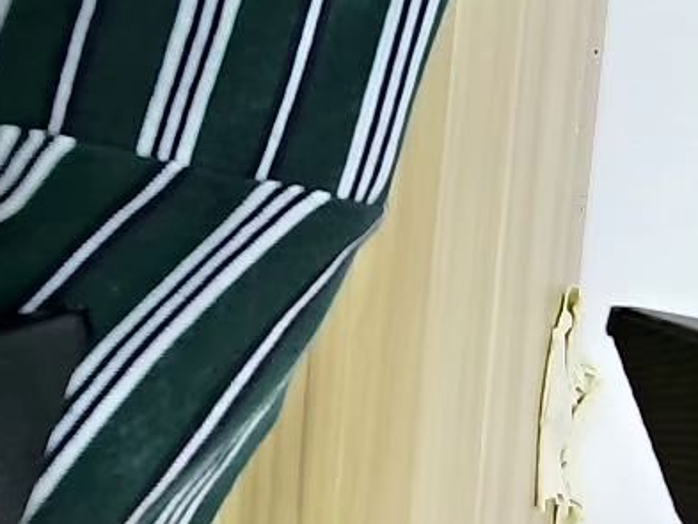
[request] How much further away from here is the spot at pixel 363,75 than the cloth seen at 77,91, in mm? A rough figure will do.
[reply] 72
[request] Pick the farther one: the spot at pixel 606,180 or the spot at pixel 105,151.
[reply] spot at pixel 606,180
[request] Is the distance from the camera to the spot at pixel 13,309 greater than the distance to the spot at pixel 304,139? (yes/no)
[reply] no
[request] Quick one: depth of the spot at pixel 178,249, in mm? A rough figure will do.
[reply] 122
